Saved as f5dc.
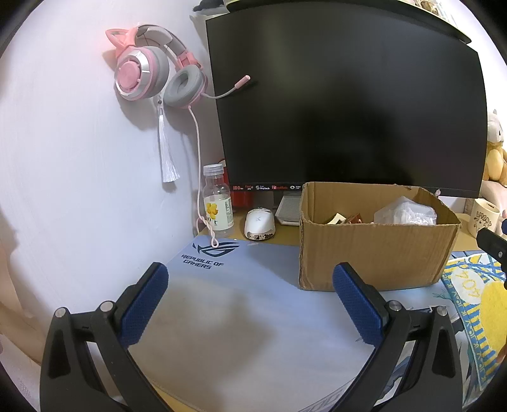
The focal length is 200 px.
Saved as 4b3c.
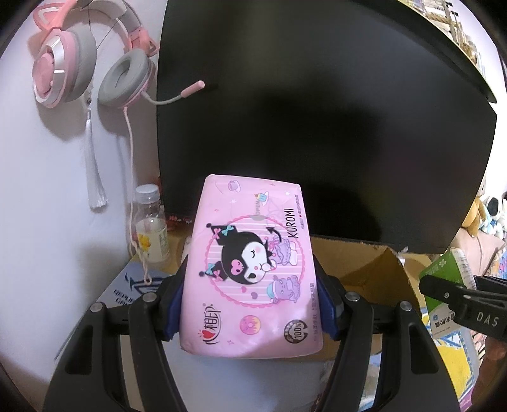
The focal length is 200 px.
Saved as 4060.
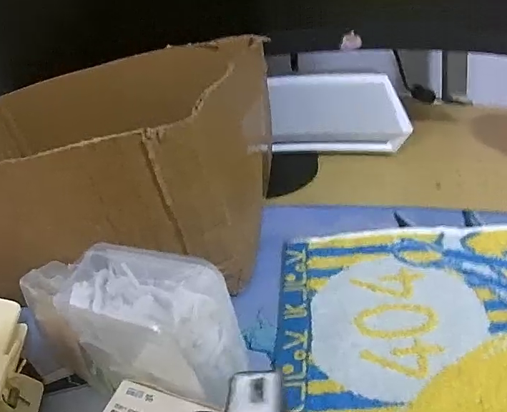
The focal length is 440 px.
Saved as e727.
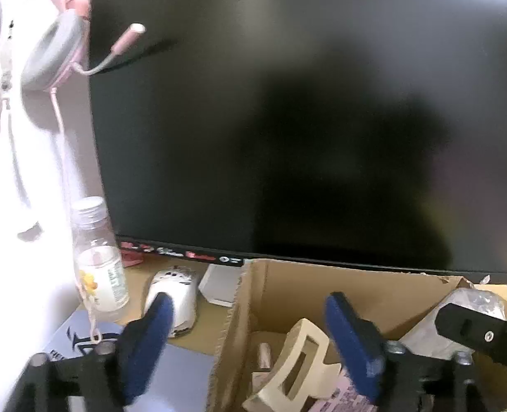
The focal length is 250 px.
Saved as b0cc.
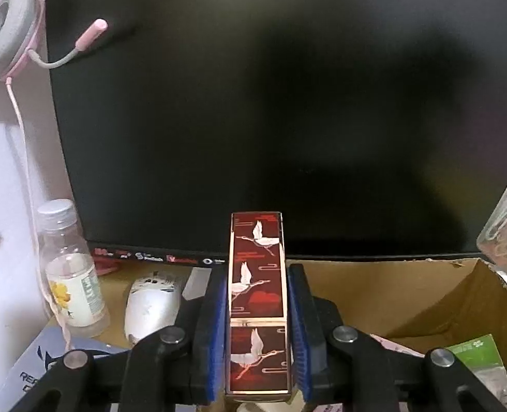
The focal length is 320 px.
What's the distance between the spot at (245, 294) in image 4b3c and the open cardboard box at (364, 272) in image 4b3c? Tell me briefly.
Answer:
I get 31.0 cm.
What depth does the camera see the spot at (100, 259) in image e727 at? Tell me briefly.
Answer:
Depth: 23.5 cm.
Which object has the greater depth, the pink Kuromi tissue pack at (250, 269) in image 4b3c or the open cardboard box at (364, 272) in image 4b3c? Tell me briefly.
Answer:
Farther: the open cardboard box
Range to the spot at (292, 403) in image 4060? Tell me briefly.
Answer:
Roughly 17.5 cm.
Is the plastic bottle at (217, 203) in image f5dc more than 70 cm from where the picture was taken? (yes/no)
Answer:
no
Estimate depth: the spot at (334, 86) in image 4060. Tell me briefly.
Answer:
The spot at (334, 86) in image 4060 sits about 32.4 cm away.
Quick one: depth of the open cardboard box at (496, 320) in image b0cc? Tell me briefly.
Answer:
Maybe 20.2 cm.
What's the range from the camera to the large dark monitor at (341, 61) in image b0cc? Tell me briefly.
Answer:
Around 18.9 cm.
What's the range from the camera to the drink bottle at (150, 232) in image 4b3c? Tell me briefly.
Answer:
Maybe 28.4 cm.
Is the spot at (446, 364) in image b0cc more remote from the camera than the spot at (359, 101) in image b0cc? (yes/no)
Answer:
no
